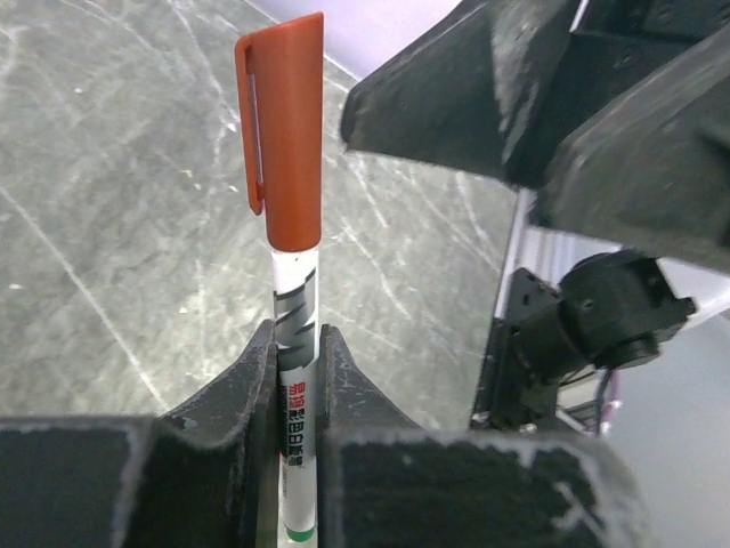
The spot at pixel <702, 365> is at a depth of 654 mm.
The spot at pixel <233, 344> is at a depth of 357 mm.
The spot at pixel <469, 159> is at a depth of 147 mm.
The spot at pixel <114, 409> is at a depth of 297 mm.
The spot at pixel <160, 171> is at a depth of 401 mm.
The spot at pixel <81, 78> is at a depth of 408 mm.
